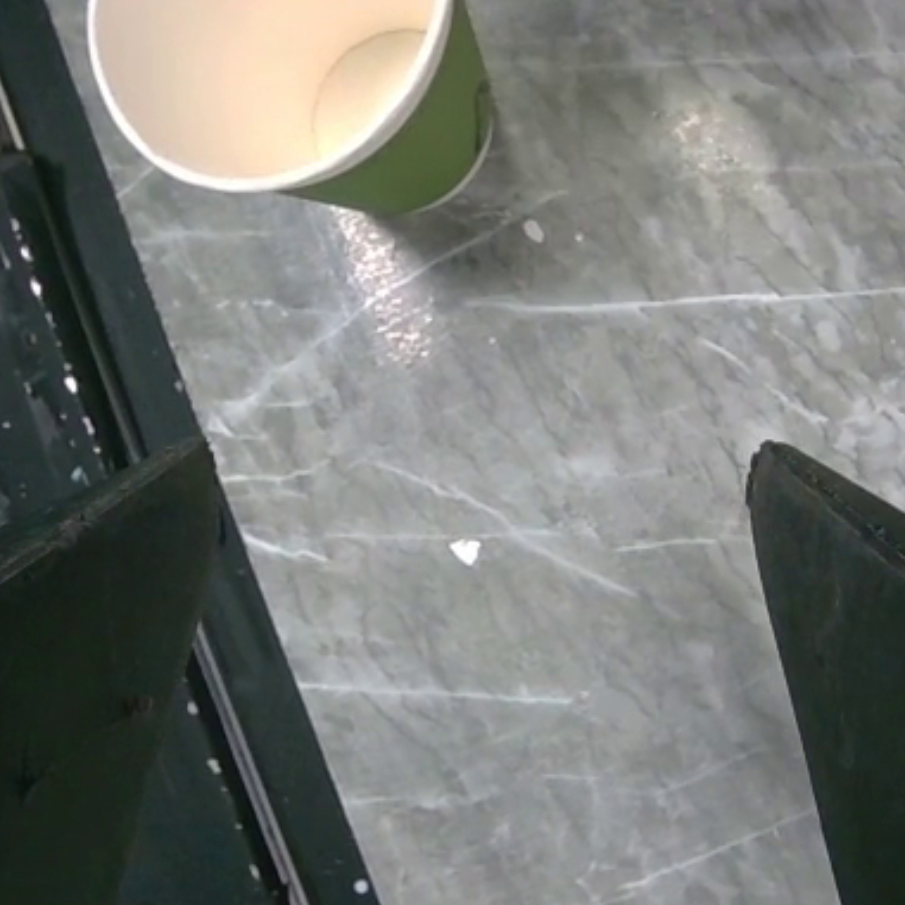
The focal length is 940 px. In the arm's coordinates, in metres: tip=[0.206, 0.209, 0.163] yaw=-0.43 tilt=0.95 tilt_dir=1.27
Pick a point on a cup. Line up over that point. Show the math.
Cup: at (286, 48)
Going straight down, the gripper lands at: (593, 433)
Error right in the image ≈ -0.090 m
Error up in the image ≈ 0.119 m
Image right, in the arm's axes = (cos(yaw), sin(yaw)) = (cos(-0.43), sin(-0.43)) = (0.909, -0.417)
Image up, in the arm's axes = (-sin(yaw), cos(yaw)) = (0.417, 0.909)
Move = error right * image right + error up * image up = -0.090 * (0.909, -0.417) + 0.119 * (0.417, 0.909) = (-0.032, 0.146) m
New position = tip + move = (0.206, 0.209) + (-0.032, 0.146) = (0.174, 0.355) m
Length of the move = sqrt((-0.032)^2 + 0.146^2) = 0.149 m
Lined up before the move (within 0.02 m)? 0.149 >= 0.02, so no
